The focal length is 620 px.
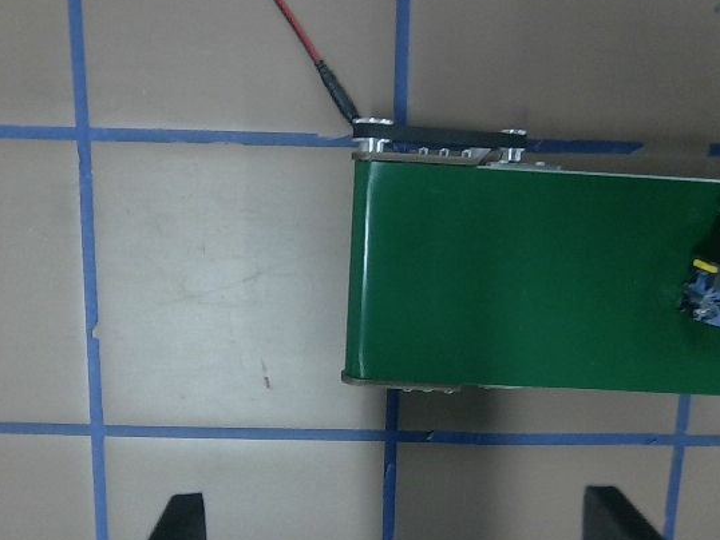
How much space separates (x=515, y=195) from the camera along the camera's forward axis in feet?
1.351

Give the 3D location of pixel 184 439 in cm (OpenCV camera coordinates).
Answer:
(-14.4, 13.9, 50.2)

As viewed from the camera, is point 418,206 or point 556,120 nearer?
point 418,206

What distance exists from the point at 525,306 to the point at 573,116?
159 millimetres

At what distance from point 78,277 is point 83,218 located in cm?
4.6

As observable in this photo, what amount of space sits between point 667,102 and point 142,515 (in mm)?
533

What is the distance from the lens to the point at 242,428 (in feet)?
1.648

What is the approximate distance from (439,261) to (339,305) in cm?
10.7

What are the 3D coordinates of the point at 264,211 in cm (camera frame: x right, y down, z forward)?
(-7.4, -4.5, 47.7)

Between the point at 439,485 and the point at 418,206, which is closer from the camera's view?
the point at 418,206

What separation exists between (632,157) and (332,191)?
23.1cm

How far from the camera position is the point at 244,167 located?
0.471 m

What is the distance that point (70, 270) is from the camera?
0.476 metres

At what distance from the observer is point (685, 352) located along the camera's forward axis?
43.5 centimetres

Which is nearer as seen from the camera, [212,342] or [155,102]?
[155,102]

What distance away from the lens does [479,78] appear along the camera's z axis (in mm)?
469

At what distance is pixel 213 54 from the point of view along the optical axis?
45.7cm

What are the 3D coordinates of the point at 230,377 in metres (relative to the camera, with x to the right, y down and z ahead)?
(-0.104, 0.087, 0.495)

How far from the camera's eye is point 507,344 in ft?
1.395

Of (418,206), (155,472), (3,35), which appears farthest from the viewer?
(155,472)

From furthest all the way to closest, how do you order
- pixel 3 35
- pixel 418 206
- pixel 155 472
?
1. pixel 155 472
2. pixel 3 35
3. pixel 418 206

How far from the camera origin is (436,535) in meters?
0.524

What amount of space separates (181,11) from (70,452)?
0.358 meters
